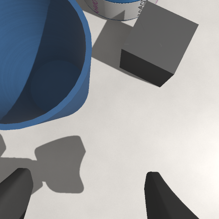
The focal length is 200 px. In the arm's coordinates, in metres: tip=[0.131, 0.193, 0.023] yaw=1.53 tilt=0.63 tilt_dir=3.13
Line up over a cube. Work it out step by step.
Cube: pixel (156, 44)
Going straight down, the gripper lands at: (98, 159)
Gap right in the image ≈ 0.044 m
Gap up in the image ≈ 0.093 m
Image right, in the arm's axes = (cos(yaw), sin(yaw)) = (cos(1.53), sin(1.53)) = (0.041, 0.999)
Image up, in the arm's axes = (-sin(yaw), cos(yaw)) = (-0.999, 0.041)
Move = gap right * image right + gap up * image up = 0.044 * (0.041, 0.999) + 0.093 * (-0.999, 0.041) = (-0.091, 0.048) m
Goal = tip + move = (0.131, 0.193) + (-0.091, 0.048) = (0.040, 0.241) m
Length of the move = sqrt((-0.091)^2 + 0.048^2) = 0.103 m
Already lined up (within 0.02 m)? 0.103 >= 0.02, so no
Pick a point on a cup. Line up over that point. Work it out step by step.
Cup: pixel (24, 61)
Going straight down, the gripper lands at: (98, 159)
Gap right in the image ≈ -0.064 m
Gap up in the image ≈ 0.083 m
Image right, in the arm's axes = (cos(yaw), sin(yaw)) = (cos(1.53), sin(1.53)) = (0.041, 0.999)
Image up, in the arm's axes = (-sin(yaw), cos(yaw)) = (-0.999, 0.041)
Move = gap right * image right + gap up * image up = -0.064 * (0.041, 0.999) + 0.083 * (-0.999, 0.041) = (-0.086, -0.061) m
Goal = tip + move = (0.131, 0.193) + (-0.086, -0.061) = (0.045, 0.132) m
Length of the move = sqrt((-0.086)^2 + (-0.061)^2) = 0.105 m
Already lined up (within 0.02 m)? 0.105 >= 0.02, so no
